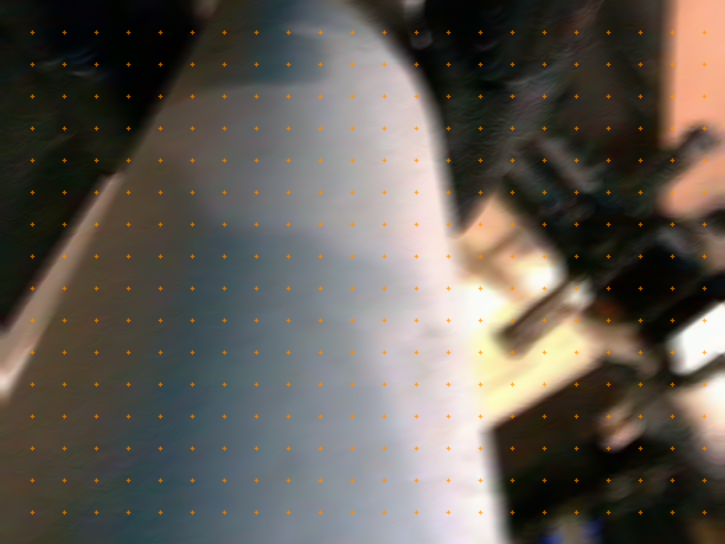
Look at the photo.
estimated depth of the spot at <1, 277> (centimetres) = 21.4
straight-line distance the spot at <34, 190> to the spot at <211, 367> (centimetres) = 21.6
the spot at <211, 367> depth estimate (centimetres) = 4.0
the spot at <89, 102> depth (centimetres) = 7.5
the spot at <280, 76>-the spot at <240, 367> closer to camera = spot at <240, 367>
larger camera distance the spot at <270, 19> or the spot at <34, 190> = spot at <34, 190>
